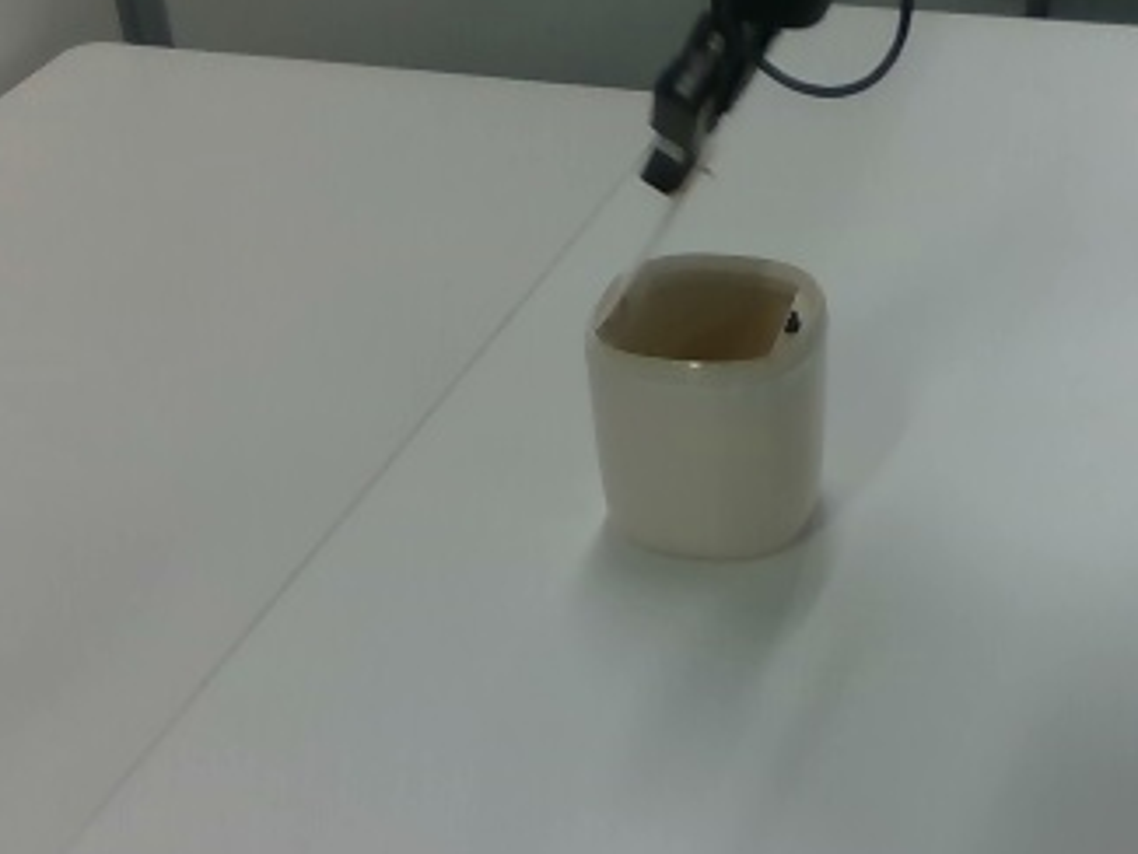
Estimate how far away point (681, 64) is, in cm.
109.8
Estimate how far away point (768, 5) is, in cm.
104.1
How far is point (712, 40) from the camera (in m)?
1.060
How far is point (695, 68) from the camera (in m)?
1.059
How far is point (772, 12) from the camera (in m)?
1.043
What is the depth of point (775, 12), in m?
1.043
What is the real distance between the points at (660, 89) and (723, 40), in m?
0.039
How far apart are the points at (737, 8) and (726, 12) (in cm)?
0.6
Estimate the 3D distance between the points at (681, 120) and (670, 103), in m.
0.014
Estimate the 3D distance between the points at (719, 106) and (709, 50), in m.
0.046
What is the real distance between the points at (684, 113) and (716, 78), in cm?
2.7
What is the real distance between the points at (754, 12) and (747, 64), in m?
0.040
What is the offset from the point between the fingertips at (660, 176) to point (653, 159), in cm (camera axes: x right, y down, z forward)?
-0.4, -0.5, -2.1
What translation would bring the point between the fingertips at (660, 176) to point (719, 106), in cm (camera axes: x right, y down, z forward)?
3.0, -2.5, -5.8
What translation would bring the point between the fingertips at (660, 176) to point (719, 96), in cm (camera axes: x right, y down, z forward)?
3.0, -3.1, -5.7
